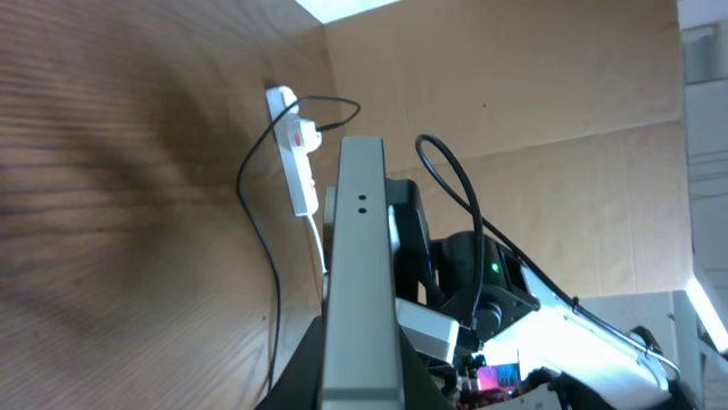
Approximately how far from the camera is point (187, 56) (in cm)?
40.1

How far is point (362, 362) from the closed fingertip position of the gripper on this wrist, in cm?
2.9

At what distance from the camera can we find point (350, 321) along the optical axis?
7.3 centimetres

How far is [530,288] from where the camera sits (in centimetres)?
31.1

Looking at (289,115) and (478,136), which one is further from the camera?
(478,136)

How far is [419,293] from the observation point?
0.30 meters

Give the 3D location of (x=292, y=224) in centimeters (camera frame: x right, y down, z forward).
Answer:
(-12.0, 3.2, 59.9)

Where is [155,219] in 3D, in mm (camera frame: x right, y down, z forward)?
(-185, 12, 322)

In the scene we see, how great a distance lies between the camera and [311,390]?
0.214 ft

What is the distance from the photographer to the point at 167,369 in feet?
1.01

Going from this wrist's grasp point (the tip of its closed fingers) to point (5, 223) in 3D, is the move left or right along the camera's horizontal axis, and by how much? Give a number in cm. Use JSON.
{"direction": "left", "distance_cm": 21.0}

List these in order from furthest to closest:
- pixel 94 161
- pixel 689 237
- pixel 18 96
pixel 689 237
pixel 94 161
pixel 18 96

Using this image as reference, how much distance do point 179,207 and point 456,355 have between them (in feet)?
0.94

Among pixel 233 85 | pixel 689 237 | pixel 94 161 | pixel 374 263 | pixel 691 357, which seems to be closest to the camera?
pixel 374 263

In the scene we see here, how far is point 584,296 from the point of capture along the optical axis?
3.023 ft

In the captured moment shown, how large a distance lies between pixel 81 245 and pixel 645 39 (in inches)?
40.32

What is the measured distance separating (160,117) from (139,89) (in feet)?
0.10

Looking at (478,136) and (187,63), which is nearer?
(187,63)

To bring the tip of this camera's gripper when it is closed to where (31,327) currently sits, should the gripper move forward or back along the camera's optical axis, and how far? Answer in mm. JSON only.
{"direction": "forward", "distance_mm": 122}

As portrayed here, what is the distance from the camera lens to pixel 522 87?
865 millimetres

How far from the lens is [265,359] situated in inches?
17.90

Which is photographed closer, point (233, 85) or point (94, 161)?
point (94, 161)

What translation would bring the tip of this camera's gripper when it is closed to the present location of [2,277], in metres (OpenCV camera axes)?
(-0.206, 0.007, 0.113)

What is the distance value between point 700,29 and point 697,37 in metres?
0.05

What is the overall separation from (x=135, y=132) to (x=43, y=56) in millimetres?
80

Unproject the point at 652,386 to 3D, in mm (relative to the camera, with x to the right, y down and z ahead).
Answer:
(258, 164, 331)

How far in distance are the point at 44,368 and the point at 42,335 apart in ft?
0.06
